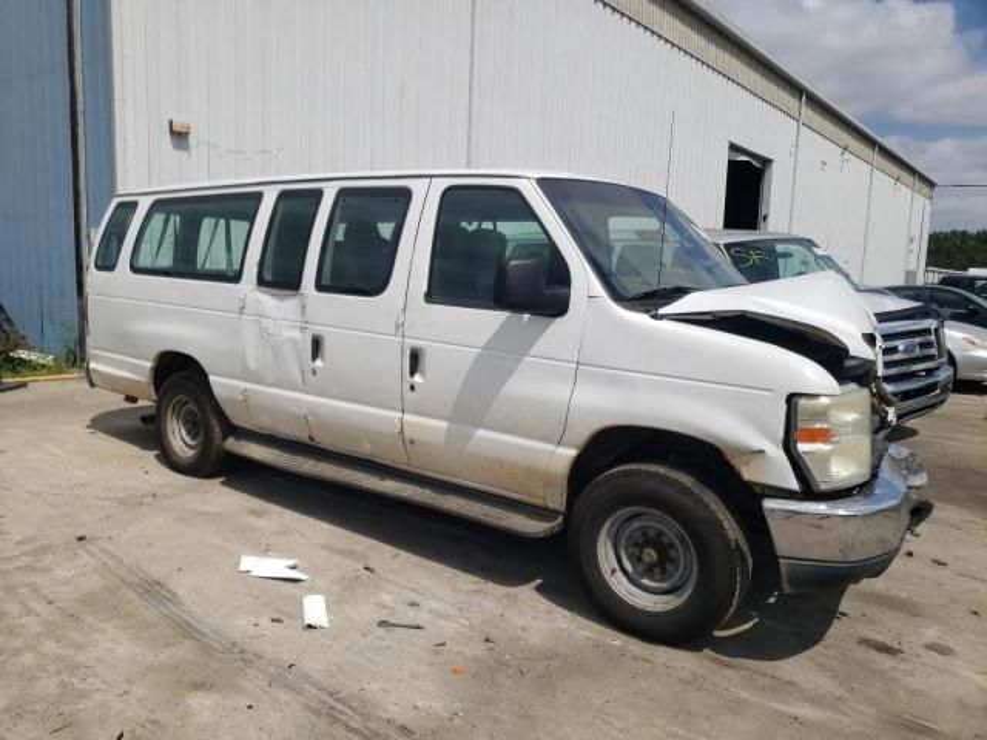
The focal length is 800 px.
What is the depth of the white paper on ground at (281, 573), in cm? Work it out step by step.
Edge pixels: (250, 570), (308, 577)
Physical span ~ 31.6 cm
Span in pixels = sqrt((308 - 250)**2 + (577 - 570)**2) = 58 px
Distance = focal length * physical span / span in pixels = 800 * 31.6 / 58 = 435.9 cm
